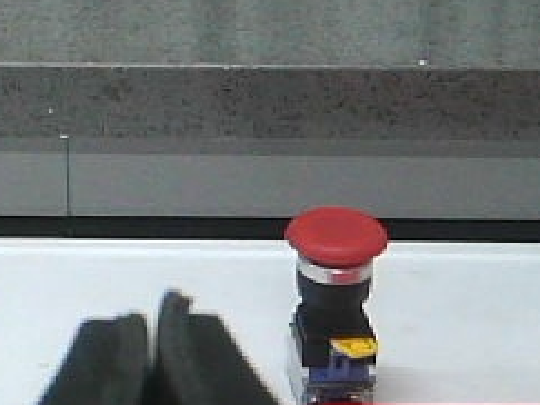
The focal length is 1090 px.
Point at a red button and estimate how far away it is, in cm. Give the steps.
Pixel: (336, 239)
Opposite edges: (287, 238), (387, 238)
Size in pixels = 387 - 287 = 100 px
Real size ~ 3.8 cm
Distance = focal length * real size / size in pixels = 1090 * 3.8 / 100 = 41.4 cm
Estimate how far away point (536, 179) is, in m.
0.569
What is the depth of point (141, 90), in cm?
54.3
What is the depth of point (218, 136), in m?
0.553
